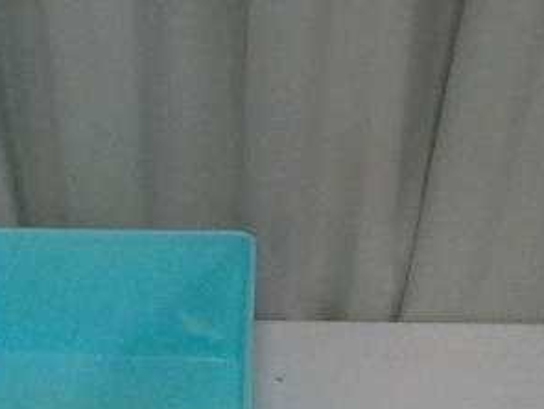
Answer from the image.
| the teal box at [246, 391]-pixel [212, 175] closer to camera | teal box at [246, 391] |
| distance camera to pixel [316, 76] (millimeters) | 494 |
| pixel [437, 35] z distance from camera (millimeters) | 493 |
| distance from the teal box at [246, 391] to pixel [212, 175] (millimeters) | 200 |
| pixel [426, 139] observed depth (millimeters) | 524 |
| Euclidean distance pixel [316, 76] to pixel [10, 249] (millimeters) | 235 |
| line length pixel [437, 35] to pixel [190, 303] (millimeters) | 241 |
